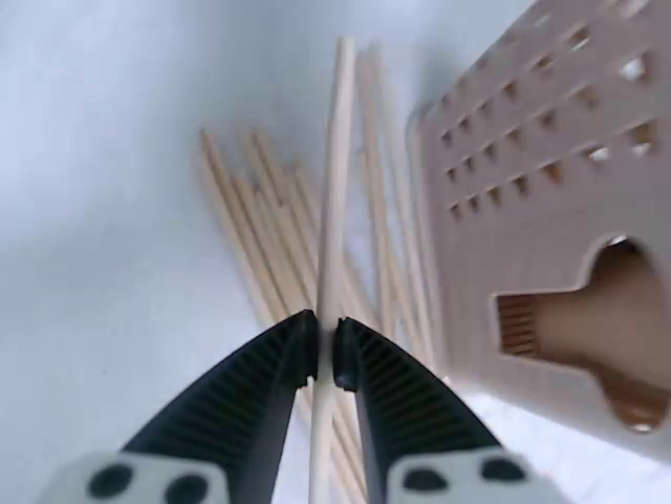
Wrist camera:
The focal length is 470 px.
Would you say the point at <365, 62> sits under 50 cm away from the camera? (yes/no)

Yes.

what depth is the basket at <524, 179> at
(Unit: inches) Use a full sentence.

The depth of the basket at <524, 179> is 6.6 in.

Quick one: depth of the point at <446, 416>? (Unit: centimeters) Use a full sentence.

From the lens, the point at <446, 416> is about 9.2 cm away.

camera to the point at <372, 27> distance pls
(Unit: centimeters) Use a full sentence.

The z-distance from the camera to the point at <372, 27> is 24.9 cm.

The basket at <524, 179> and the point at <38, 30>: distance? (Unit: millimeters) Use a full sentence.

The real-world distance between the basket at <524, 179> and the point at <38, 30> is approximately 214 mm.

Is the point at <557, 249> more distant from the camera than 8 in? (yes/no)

No.

